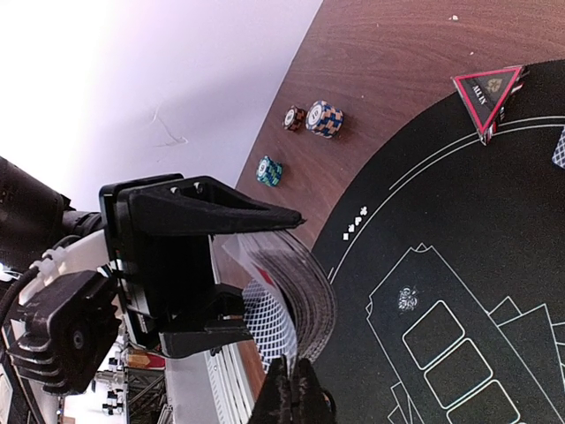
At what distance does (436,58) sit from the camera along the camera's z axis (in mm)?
237

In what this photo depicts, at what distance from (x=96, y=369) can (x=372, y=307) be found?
8.37 inches

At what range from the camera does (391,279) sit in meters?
0.232

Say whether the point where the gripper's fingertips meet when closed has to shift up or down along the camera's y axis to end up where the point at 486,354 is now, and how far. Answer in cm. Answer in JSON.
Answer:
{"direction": "down", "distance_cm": 3.7}

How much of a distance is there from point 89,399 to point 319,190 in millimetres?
3910

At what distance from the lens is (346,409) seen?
0.747 ft

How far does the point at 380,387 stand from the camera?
0.678 feet

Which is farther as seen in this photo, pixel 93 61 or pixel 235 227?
pixel 93 61

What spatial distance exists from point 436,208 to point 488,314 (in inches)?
3.55

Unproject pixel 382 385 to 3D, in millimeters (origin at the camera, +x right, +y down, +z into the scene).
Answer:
(78, 143, 206)

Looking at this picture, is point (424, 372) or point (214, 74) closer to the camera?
point (424, 372)

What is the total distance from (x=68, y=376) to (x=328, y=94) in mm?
410

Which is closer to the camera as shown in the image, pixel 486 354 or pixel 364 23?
pixel 486 354

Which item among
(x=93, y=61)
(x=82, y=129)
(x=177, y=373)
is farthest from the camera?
(x=177, y=373)

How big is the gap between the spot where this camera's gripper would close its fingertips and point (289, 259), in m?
0.040

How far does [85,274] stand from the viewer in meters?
0.106

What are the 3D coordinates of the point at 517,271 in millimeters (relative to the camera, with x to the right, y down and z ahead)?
(142, 38, 144)

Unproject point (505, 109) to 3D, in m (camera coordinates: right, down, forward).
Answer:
(0.157, -0.072, 0.168)

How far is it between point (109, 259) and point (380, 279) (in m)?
0.207

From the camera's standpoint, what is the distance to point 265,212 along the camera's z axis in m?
0.140

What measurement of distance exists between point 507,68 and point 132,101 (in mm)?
607

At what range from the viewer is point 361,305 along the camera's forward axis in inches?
10.00

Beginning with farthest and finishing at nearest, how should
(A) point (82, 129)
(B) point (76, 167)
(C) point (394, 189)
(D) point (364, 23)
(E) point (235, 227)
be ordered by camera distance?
(B) point (76, 167) > (A) point (82, 129) > (D) point (364, 23) > (C) point (394, 189) > (E) point (235, 227)

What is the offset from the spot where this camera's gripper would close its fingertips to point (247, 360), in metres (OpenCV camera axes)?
(-0.061, 0.174, 0.319)

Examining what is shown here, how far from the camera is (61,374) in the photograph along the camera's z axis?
7.0 cm

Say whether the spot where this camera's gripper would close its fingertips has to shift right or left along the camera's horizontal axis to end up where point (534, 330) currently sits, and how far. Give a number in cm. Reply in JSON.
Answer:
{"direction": "right", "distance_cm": 14.3}

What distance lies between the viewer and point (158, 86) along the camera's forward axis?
52.4 cm
